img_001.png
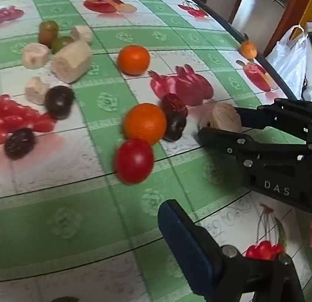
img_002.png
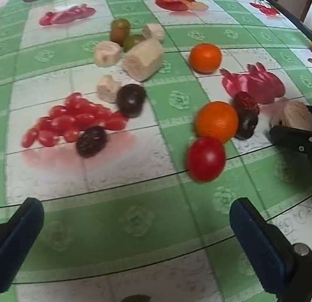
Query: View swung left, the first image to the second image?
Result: yes
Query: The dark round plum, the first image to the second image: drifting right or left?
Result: right
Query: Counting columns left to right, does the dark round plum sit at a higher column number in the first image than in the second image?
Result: no
